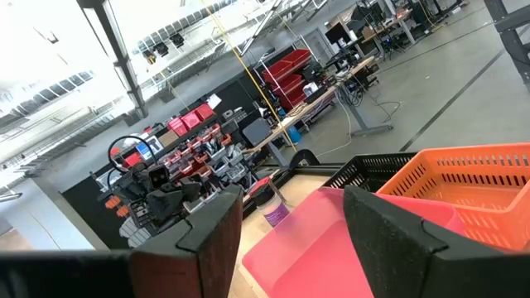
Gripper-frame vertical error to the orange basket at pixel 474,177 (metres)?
Down 0.094 metres
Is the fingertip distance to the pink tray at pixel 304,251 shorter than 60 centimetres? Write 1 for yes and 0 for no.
1
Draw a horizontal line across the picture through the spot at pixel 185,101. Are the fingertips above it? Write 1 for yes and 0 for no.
0
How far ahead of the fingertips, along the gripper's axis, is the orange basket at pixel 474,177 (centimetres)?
About 20.5 centimetres
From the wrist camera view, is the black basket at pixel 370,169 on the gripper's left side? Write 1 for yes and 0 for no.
0
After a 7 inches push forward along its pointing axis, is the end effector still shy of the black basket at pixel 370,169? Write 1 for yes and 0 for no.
1
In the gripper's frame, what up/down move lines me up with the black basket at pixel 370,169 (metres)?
Down 0.154 metres
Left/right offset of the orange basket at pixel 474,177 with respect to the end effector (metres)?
Right 0.251 metres
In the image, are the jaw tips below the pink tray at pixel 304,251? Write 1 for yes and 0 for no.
0
